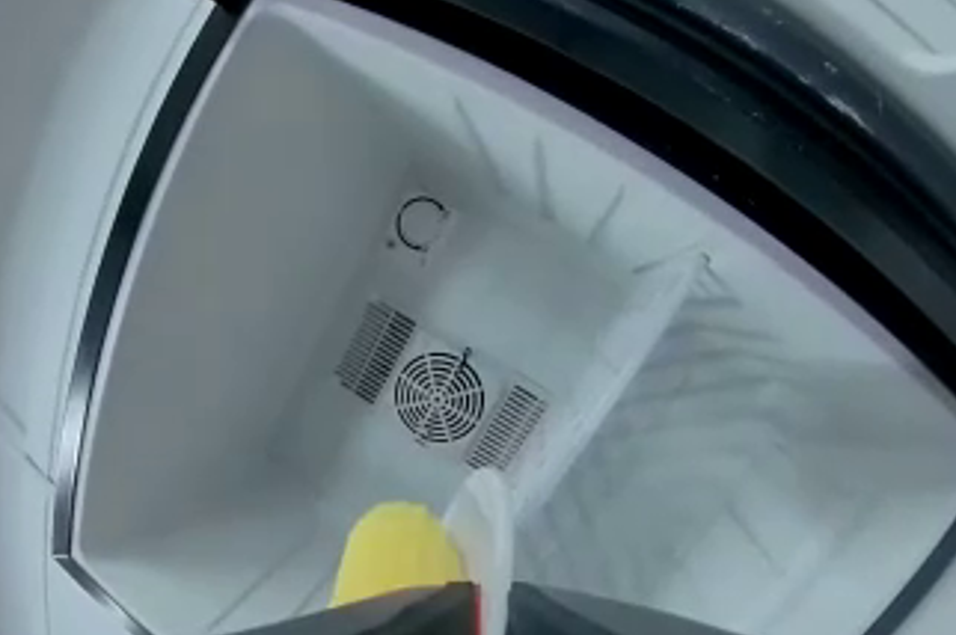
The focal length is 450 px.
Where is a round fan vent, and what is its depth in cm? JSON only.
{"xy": [434, 393], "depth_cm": 38.9}
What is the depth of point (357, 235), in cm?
36.2
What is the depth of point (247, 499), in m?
0.380
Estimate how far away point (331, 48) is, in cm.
18.6
